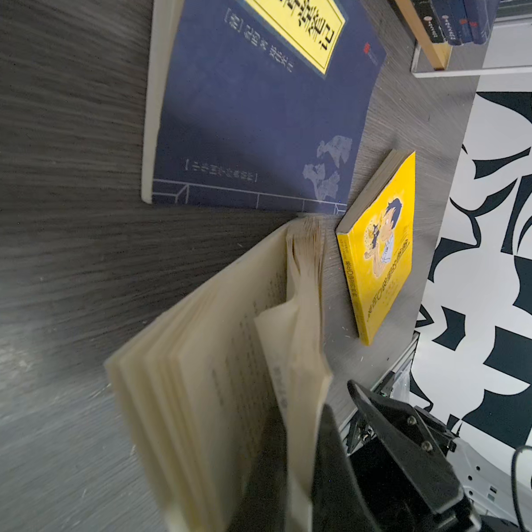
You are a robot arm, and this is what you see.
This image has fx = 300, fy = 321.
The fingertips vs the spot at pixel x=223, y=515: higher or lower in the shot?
The fingertips are higher in the shot.
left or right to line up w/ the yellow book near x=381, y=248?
Easy: right.
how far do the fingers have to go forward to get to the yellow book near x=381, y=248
Around 264mm to go.
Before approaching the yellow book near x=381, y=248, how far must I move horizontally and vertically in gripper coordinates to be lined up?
The gripper should go 105mm to the right and 69mm down.
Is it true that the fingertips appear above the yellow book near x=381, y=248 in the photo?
No.
